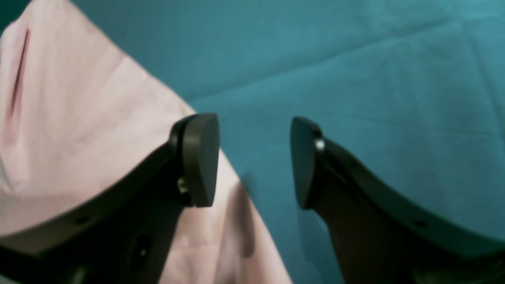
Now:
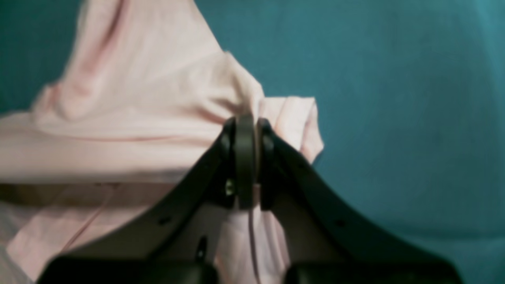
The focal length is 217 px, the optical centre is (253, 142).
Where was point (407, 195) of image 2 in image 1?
out of view
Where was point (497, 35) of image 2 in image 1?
[441, 176]
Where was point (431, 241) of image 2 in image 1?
out of view
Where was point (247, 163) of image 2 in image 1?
on the gripper
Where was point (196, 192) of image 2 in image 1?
on the gripper
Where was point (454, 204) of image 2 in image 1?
out of view
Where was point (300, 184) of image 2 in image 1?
on the gripper
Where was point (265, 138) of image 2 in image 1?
on the gripper
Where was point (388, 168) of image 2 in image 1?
out of view
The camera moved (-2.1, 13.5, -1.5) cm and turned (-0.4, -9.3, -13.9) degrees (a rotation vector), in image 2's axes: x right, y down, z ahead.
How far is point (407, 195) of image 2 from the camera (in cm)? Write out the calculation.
Same point in image 1: out of view, so can't triangulate
Depth by eye ≈ 13.8 cm
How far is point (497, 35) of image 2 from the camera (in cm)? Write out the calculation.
Same point in image 1: (441, 176)
Lens distortion: too large to triangulate
Depth by eye ≈ 14.9 cm
